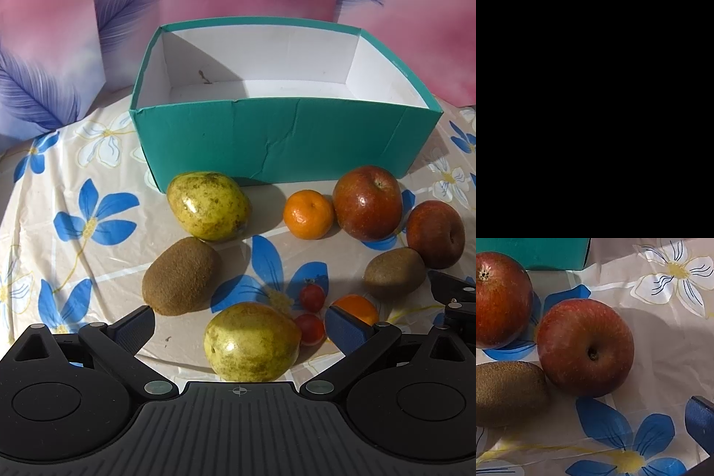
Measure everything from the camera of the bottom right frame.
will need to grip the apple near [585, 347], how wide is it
about 0.064 m
